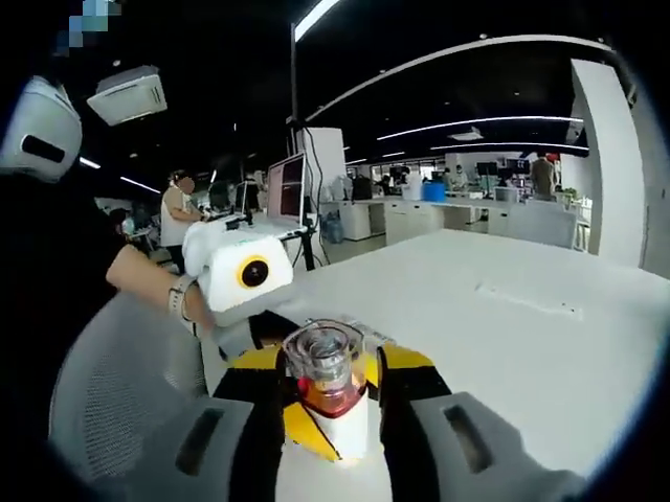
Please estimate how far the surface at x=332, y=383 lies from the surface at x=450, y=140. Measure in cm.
628.3 centimetres
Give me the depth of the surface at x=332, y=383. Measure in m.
0.094 metres
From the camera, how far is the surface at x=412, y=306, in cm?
42.2 centimetres
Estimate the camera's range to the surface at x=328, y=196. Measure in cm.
446.1 centimetres
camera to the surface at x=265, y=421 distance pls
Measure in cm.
5.2 centimetres
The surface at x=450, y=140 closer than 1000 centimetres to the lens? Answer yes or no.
yes
